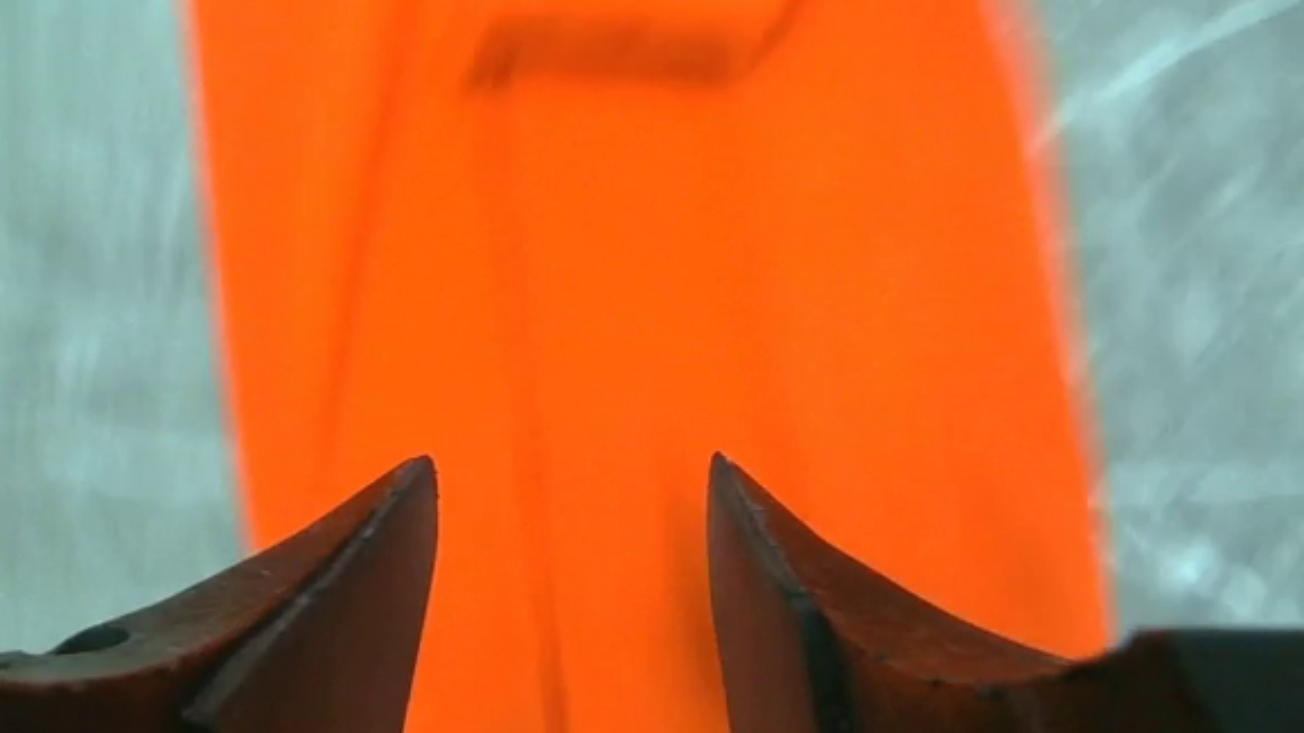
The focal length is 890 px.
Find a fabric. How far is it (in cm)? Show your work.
Position in the image: (619, 172)
Endpoints: (233, 405), (1055, 302)
Size in pixels = sqrt((1055 - 233)^2 + (405 - 302)^2) = 828 px
Physical size ≈ 24.6 cm
Depth = focal length * physical size / size in pixels = 890 * 24.6 / 828 = 26.4 cm
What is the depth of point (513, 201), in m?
0.255
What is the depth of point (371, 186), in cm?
25.6
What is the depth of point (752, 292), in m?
0.255
